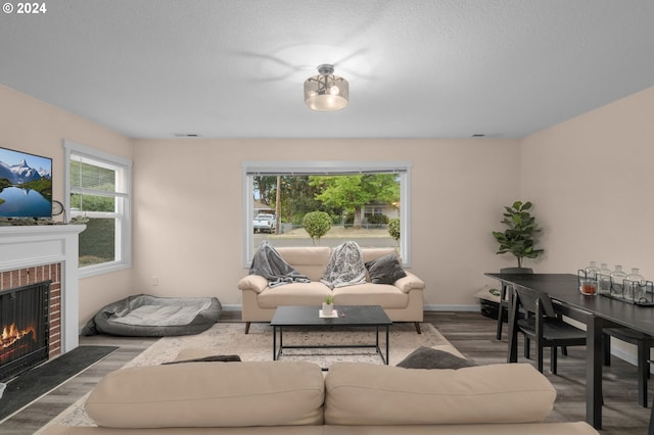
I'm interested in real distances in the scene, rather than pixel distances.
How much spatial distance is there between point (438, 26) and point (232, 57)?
1.43 metres

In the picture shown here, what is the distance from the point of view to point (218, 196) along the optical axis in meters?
5.00

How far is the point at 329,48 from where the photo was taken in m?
2.34

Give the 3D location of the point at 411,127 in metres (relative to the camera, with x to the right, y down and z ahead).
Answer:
(1.09, -1.17, 4.39)

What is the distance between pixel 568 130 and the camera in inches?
159

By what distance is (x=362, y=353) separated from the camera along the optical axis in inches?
132

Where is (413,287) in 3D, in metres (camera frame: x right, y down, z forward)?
(1.02, 0.83, 4.02)

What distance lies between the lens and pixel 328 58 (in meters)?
2.50

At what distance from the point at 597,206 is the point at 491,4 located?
290 cm

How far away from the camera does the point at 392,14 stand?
1.96 m

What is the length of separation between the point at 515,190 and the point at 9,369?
19.8 ft

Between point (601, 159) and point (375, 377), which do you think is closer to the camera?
point (375, 377)

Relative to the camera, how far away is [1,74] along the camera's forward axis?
275 cm

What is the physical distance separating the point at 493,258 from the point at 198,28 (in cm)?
469

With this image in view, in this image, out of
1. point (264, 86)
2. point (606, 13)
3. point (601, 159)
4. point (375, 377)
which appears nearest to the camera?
point (375, 377)

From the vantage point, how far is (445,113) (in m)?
3.81

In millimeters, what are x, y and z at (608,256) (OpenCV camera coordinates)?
(2924, 409, 3529)

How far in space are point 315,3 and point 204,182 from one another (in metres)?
3.66

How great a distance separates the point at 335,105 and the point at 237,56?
79 cm

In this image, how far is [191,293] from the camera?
16.3 ft

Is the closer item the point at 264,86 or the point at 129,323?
the point at 264,86

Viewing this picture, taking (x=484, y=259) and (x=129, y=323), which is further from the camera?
(x=484, y=259)

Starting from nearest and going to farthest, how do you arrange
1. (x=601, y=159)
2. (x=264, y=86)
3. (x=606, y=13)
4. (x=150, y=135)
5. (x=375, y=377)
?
(x=375, y=377), (x=606, y=13), (x=264, y=86), (x=601, y=159), (x=150, y=135)
